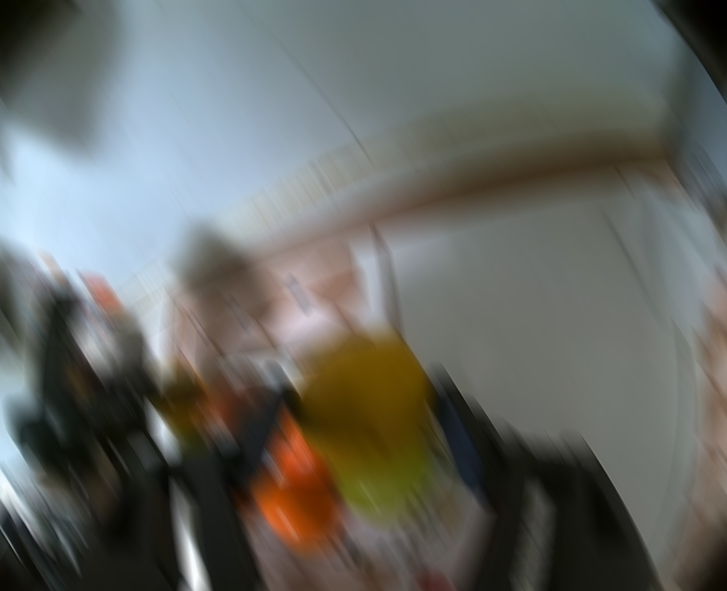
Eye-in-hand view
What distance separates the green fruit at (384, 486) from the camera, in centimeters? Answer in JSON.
{"result_cm": 12.2}
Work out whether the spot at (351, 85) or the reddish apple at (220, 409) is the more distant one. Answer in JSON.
{"result": "reddish apple at (220, 409)"}
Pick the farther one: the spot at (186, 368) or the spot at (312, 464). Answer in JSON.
{"result": "spot at (186, 368)"}
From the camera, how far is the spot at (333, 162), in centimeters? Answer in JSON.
{"result_cm": 19.5}
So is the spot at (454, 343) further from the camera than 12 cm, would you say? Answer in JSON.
{"result": true}
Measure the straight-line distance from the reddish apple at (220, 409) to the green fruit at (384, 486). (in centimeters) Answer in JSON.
{"result_cm": 12.8}
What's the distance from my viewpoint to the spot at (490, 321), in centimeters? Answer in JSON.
{"result_cm": 17.1}
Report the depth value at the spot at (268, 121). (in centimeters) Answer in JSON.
{"result_cm": 14.6}
